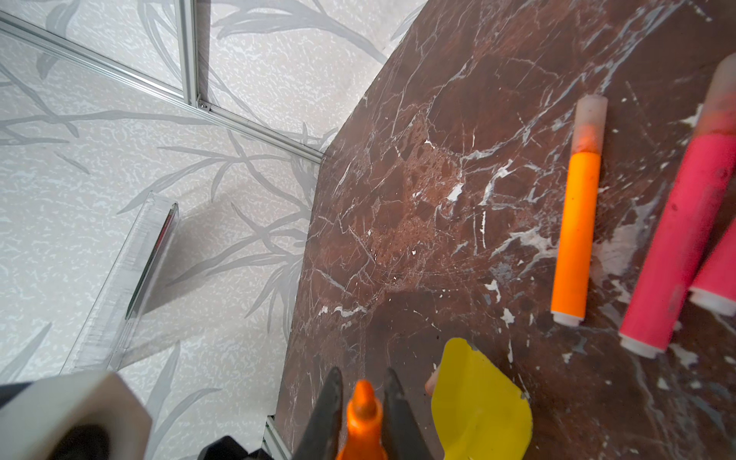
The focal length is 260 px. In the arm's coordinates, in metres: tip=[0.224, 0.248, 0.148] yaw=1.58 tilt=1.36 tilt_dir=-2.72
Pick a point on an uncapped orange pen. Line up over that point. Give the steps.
Uncapped orange pen: at (363, 422)
Spot straight below the gripper: (569, 397)
Gap right in the picture ≈ 0.011 m, after correcting for the viewing angle (in raw pixels, the point is left of the landing spot)
Gap up in the picture ≈ -0.013 m
Picture right, in the arm's axes = (cos(yaw), sin(yaw)) = (cos(1.58), sin(1.58)) = (-0.009, 1.000)
Picture up, in the arm's axes = (-sin(yaw), cos(yaw)) = (-1.000, -0.009)
Move = gap right × picture right + gap up × picture up = 0.011 × (-0.009, 1.000) + (-0.013) × (-1.000, -0.009) = (0.013, 0.011) m
New position = tip + move = (0.224, 0.248) + (0.013, 0.011) = (0.237, 0.259) m
Length of the move = √(0.013² + 0.011²) = 0.017 m
Lined up before the move (within 0.02 m)? 0.017 < 0.02, so yes
